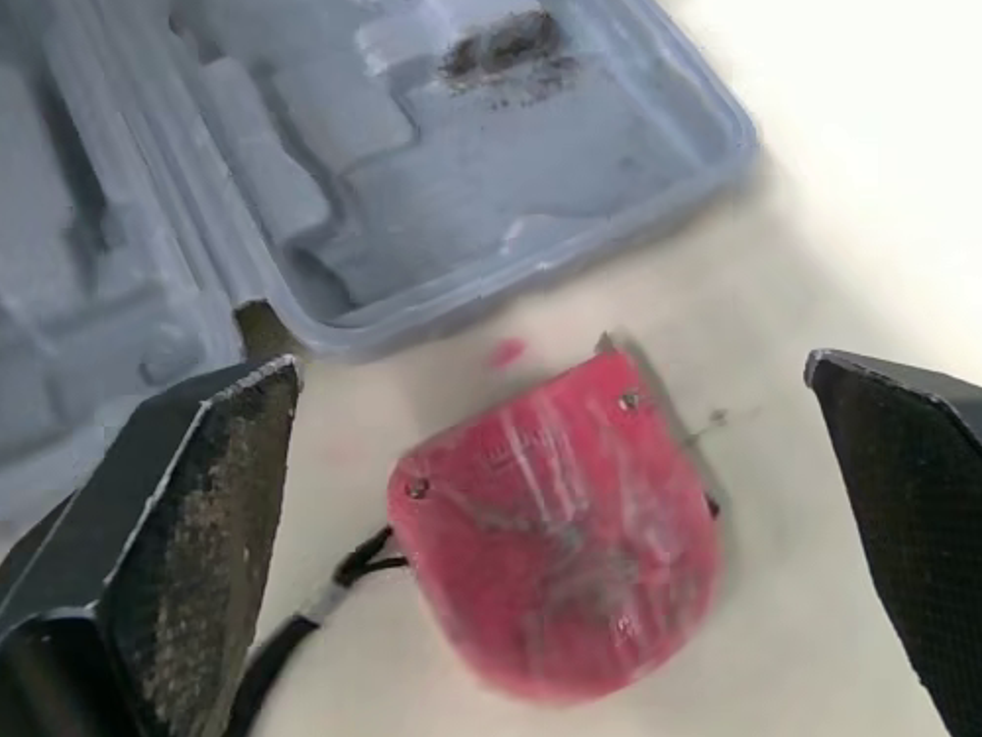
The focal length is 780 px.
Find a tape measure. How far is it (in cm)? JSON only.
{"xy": [568, 529], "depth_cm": 15.0}
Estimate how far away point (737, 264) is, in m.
0.190
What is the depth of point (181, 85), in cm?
18.3
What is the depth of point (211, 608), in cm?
6.9
